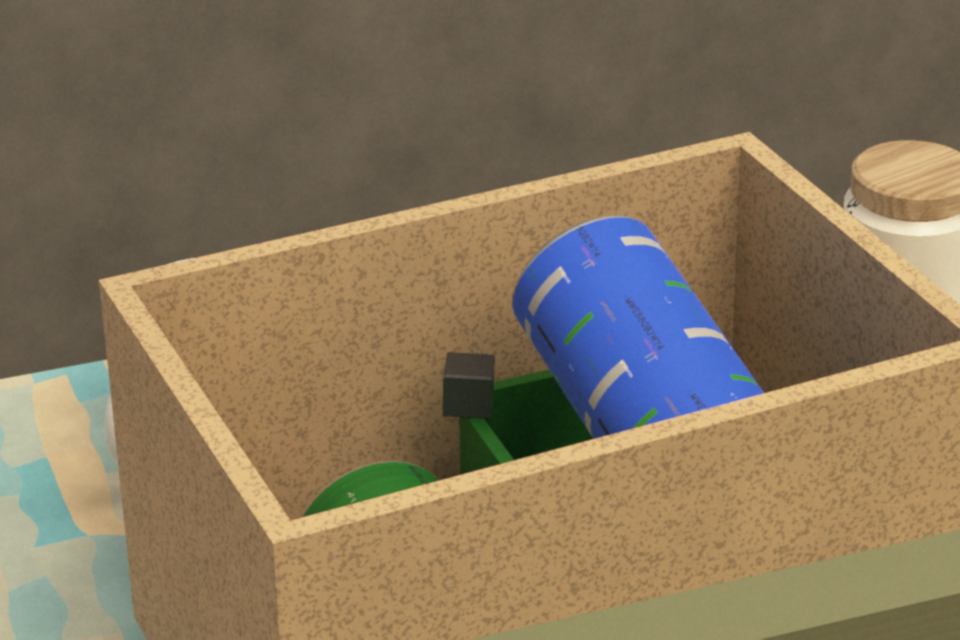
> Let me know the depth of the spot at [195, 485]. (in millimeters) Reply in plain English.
The picture puts the spot at [195, 485] at a depth of 965 mm.
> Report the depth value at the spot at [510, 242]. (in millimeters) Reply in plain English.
The distance between the lens and the spot at [510, 242] is 1102 mm.
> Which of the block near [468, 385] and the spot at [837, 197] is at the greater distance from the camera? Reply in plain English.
Comparing the spot at [837, 197] and the block near [468, 385], the more distant object is the spot at [837, 197].
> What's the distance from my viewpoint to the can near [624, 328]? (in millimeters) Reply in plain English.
Measured from the camera, the can near [624, 328] is 1008 mm away.
